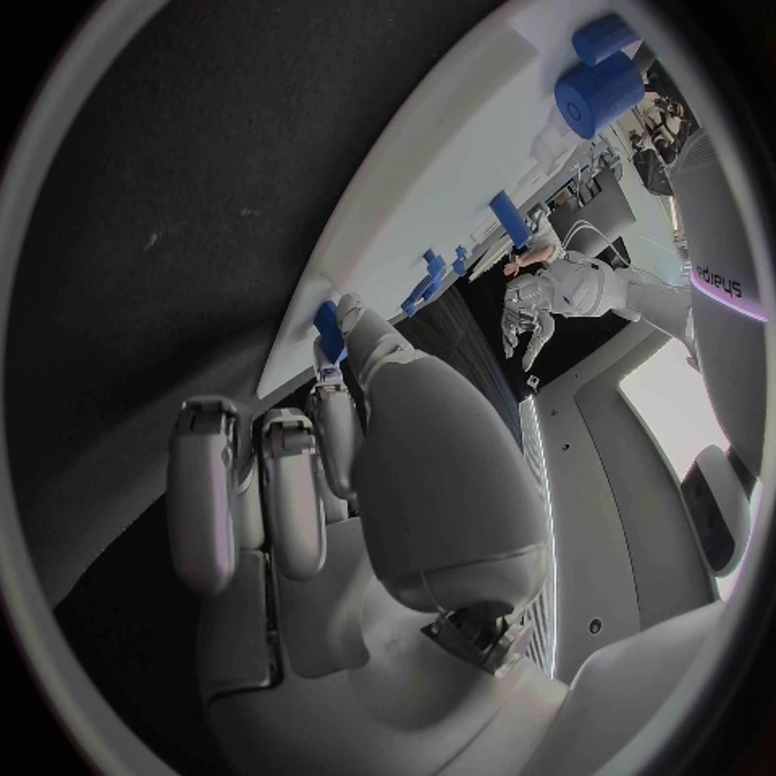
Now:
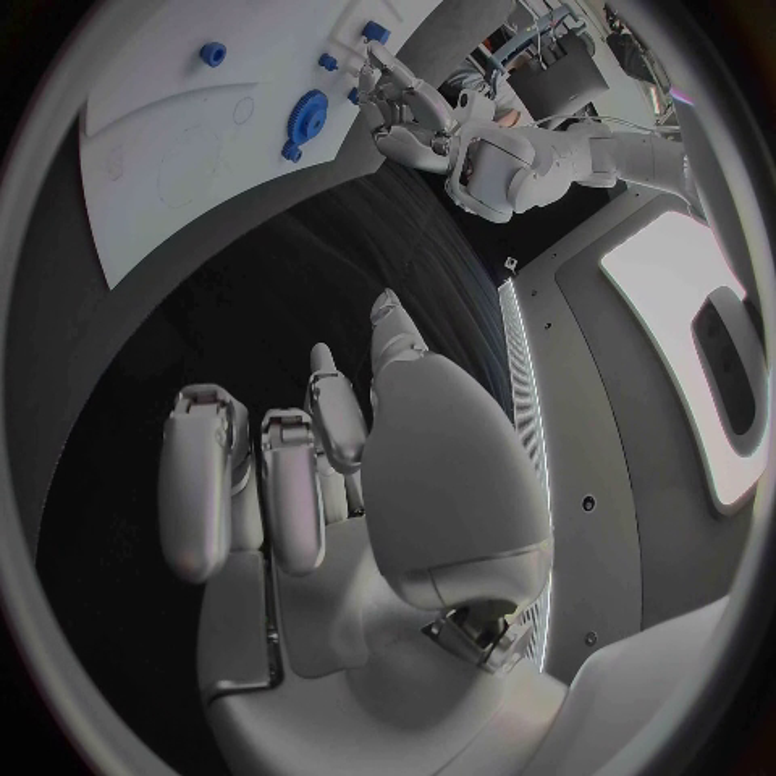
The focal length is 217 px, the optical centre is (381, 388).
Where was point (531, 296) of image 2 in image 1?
[550, 416]
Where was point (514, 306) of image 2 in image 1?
[534, 422]
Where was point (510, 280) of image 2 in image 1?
[531, 397]
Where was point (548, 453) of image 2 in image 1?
[558, 572]
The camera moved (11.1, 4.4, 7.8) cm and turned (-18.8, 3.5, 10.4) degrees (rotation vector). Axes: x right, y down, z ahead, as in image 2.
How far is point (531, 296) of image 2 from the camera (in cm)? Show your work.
In image 1: (550, 416)
Lens distortion: too large to triangulate
Depth by eye ≈ 214.5 cm
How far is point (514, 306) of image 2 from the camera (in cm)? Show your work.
In image 1: (534, 422)
Lens distortion: too large to triangulate
Depth by eye ≈ 231.9 cm
